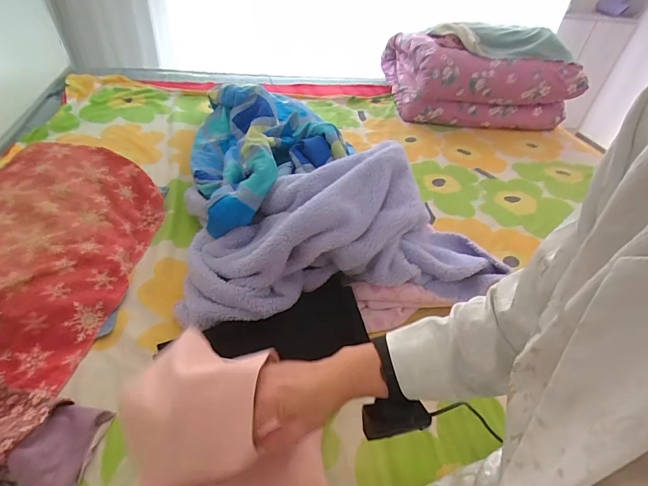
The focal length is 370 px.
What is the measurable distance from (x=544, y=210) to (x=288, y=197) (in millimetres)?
818

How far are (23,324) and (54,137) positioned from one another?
0.75 metres

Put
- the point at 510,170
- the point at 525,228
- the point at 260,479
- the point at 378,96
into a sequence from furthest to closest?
the point at 378,96, the point at 510,170, the point at 525,228, the point at 260,479

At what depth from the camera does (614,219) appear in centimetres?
21.3

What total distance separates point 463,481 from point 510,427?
0.618 feet

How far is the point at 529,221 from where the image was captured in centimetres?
105.6

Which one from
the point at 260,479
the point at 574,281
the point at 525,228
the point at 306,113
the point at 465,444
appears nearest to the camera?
the point at 574,281

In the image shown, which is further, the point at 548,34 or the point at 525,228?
the point at 548,34

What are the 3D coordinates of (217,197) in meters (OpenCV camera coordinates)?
(-0.193, -0.083, 0.672)

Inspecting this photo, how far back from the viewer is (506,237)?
3.193 ft

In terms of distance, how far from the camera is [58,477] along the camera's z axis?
460 millimetres

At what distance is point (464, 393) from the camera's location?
364mm

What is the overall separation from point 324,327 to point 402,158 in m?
0.36

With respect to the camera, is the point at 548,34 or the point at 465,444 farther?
the point at 548,34

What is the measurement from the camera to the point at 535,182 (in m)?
1.23

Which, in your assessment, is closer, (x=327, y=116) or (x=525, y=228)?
(x=525, y=228)

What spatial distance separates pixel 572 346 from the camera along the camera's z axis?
0.714 ft

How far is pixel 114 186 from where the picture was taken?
2.706ft

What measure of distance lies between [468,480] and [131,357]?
20.57 inches

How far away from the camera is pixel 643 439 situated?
6.99 inches

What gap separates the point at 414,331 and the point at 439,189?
835 millimetres

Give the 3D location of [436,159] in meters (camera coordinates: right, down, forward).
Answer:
(0.381, -0.283, 1.267)

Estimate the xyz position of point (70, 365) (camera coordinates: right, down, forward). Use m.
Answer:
(-0.410, 0.198, 0.594)
